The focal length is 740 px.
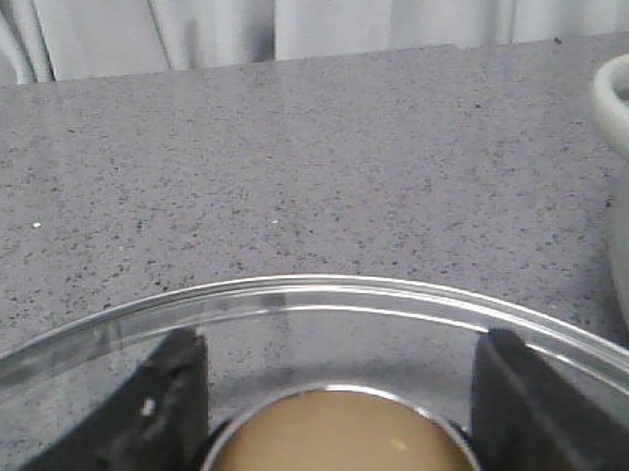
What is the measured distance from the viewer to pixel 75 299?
1.061ft

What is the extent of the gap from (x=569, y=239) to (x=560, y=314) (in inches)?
2.18

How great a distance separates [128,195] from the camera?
39.2 cm

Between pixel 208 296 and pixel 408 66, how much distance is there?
343 mm

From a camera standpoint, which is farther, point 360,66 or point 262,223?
point 360,66

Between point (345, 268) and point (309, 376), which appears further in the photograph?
point (345, 268)

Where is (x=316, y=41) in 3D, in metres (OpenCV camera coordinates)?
(0.002, -0.140, 0.528)

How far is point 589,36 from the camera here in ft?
1.806

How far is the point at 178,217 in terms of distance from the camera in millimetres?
373

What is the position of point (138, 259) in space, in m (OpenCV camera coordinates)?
(-0.081, 0.011, 0.346)

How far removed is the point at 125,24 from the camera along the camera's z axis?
1.645ft

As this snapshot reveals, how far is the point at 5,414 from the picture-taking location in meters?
0.196

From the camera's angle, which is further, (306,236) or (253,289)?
(306,236)

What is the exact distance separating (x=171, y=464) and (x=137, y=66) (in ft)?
1.523

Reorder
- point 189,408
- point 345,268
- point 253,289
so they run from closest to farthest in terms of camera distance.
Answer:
point 189,408
point 253,289
point 345,268

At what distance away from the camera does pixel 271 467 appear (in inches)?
4.13

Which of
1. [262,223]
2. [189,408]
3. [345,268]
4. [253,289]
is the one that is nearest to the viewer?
[189,408]

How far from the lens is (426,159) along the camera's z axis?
0.412 m

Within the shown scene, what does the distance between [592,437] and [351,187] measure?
0.314m

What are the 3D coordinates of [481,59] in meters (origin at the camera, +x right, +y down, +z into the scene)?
(0.120, -0.127, 0.524)

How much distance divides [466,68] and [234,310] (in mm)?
349

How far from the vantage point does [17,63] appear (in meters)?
0.507

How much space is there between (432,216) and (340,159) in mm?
74
